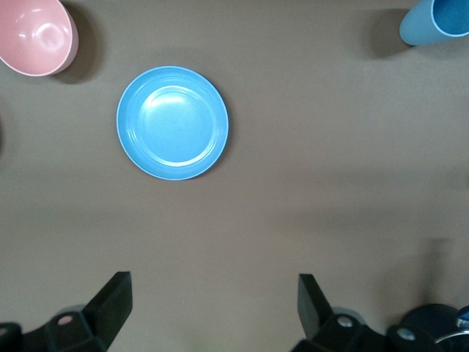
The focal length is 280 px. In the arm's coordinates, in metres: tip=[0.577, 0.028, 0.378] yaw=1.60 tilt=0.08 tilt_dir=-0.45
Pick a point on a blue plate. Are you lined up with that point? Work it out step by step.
Blue plate: at (171, 111)
Spot straight below the gripper: (236, 170)
Gap right in the image ≈ -0.116 m
Gap up in the image ≈ 0.110 m
Image right, in the arm's axes = (cos(yaw), sin(yaw)) = (cos(1.60), sin(1.60)) = (-0.029, 1.000)
Image up, in the arm's axes = (-sin(yaw), cos(yaw)) = (-1.000, -0.029)
Move = gap right × image right + gap up × image up = -0.116 × (-0.029, 1.000) + 0.110 × (-1.000, -0.029) = (-0.107, -0.119) m
Target = tip + move = (0.577, 0.028) + (-0.107, -0.119) = (0.470, -0.091) m
Distance to move = √((-0.107)² + (-0.119)²) = 0.160 m
Lined up (within 0.02 m)? 0.160 ≥ 0.02, so no
